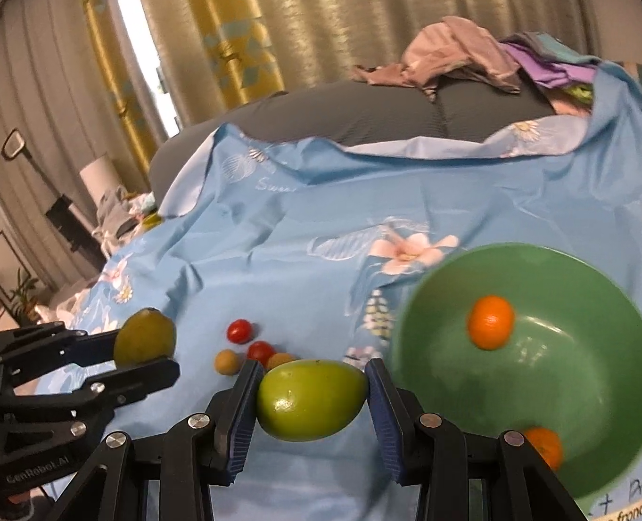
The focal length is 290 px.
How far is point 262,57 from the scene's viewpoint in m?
0.855

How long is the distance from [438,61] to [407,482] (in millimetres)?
650

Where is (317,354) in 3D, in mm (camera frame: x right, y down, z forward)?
(-3, 88, 263)

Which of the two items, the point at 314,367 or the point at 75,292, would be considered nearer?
the point at 314,367

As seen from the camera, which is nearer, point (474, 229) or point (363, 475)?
point (363, 475)

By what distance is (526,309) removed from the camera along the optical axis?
0.695 ft

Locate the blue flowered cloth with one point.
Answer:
(298,232)

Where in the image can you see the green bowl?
(637, 359)

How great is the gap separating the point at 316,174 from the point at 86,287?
1.811 metres

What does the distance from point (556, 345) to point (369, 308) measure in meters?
0.179

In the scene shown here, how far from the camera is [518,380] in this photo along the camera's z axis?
0.182 meters

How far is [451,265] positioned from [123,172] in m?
1.432

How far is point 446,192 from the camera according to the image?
43.7 centimetres

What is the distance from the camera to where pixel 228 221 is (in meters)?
0.531

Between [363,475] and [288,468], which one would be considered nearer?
[363,475]

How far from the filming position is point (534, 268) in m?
0.202

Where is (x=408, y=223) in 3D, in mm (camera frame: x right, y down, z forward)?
(117, -50, 375)

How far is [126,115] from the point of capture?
3.001 feet

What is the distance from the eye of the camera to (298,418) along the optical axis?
0.087 metres
